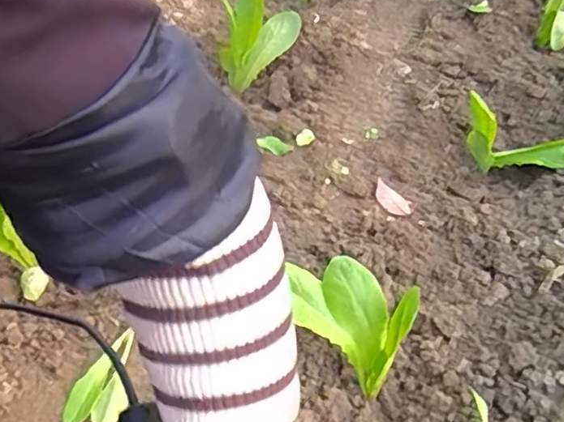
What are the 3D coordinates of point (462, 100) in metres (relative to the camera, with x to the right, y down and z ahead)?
(0.233, -0.144, 0.781)

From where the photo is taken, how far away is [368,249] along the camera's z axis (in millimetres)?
596

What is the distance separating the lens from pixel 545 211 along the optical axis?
0.647 meters

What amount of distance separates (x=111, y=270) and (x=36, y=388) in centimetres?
32.9

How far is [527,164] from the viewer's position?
2.350 feet

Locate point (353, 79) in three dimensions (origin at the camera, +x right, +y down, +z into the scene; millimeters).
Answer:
(99, -182, 831)

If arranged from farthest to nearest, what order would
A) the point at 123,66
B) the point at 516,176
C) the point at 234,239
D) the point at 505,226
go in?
the point at 516,176, the point at 505,226, the point at 234,239, the point at 123,66

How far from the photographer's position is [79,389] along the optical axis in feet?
1.619

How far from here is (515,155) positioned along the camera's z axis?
72.0 centimetres

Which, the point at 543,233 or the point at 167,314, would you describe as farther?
the point at 543,233

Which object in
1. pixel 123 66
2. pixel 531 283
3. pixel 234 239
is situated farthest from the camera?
pixel 531 283

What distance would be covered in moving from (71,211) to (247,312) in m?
0.084

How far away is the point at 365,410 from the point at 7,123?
16.00 inches

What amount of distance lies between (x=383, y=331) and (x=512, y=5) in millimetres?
739

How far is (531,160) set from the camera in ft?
2.344

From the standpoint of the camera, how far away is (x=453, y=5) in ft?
3.214

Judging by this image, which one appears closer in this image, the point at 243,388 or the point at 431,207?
the point at 243,388

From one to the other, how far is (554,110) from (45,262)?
28.09 inches

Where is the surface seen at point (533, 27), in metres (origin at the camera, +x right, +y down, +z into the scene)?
(0.404, -0.296, 0.975)

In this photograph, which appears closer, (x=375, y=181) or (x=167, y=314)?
(x=167, y=314)

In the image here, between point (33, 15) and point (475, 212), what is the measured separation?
567mm

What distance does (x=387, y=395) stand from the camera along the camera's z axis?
20.43 inches

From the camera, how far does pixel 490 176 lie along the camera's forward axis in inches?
29.22
